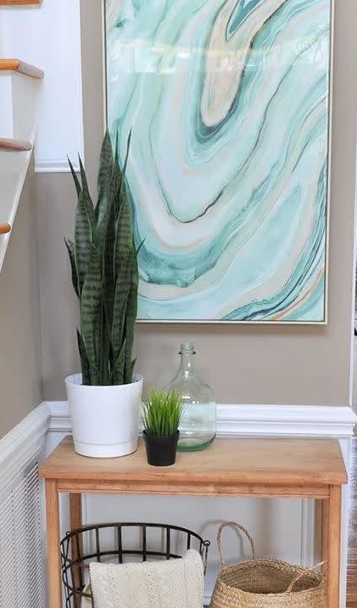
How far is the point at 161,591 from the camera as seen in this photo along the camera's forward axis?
2029mm

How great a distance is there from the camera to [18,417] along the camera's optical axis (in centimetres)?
213

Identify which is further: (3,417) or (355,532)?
(355,532)

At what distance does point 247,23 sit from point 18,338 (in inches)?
35.6

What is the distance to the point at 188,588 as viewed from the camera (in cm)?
205

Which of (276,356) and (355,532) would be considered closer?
(276,356)

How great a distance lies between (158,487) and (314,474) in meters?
0.34

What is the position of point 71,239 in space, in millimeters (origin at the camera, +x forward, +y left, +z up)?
(2293, 266, 161)

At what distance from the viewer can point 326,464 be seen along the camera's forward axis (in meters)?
2.04

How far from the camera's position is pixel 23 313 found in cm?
217

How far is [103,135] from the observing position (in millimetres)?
2251

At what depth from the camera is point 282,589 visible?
2294 millimetres

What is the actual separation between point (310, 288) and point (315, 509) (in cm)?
59

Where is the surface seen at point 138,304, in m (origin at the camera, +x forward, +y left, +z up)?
(2.28, 0.10, 0.00)

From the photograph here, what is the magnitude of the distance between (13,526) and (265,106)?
1.13m

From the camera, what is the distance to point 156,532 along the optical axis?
240cm

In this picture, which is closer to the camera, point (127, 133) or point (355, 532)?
point (127, 133)

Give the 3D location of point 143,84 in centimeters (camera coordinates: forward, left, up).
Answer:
(220, 8, 52)

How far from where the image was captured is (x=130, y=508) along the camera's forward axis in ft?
7.86

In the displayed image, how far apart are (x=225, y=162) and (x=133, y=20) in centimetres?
39

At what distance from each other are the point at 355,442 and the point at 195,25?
2.73 m
